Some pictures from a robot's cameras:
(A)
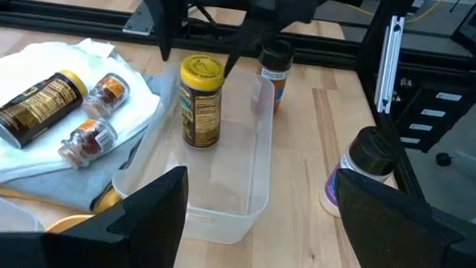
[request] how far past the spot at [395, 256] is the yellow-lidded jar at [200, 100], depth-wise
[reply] 24.6cm.
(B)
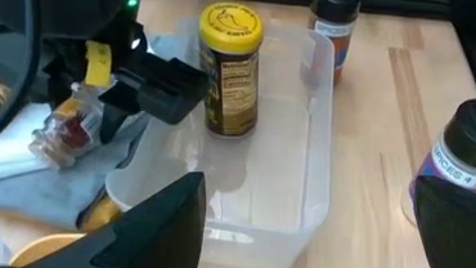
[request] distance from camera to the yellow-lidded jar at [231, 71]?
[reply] 32.2cm.
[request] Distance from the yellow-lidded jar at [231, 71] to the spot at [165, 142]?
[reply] 9.4cm.
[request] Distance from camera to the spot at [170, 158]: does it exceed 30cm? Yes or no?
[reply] Yes.
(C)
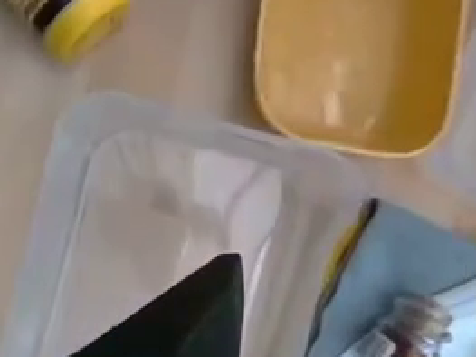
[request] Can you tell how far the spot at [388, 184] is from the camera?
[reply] 35.8cm.
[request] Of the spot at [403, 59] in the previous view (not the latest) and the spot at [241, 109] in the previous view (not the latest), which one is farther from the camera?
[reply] The spot at [403, 59] in the previous view (not the latest).
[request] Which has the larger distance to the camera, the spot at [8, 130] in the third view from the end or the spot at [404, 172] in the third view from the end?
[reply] The spot at [404, 172] in the third view from the end.
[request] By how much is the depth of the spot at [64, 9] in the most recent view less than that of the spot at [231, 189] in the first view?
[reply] 6.8cm.
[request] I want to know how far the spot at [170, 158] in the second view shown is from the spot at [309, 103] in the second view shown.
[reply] 14.8cm.
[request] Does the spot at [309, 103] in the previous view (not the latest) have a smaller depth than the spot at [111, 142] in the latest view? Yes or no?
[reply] No.
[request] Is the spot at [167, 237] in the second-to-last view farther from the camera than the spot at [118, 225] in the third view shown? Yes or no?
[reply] No.
